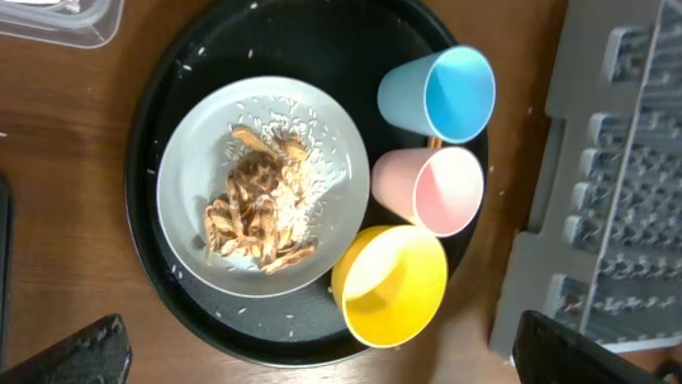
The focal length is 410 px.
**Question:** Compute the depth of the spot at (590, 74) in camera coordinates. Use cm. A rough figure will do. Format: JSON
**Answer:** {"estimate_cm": 50}

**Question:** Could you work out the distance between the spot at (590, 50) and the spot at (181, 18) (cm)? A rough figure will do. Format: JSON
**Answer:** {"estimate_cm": 47}

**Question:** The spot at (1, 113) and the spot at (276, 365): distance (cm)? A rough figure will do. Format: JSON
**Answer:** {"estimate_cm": 30}

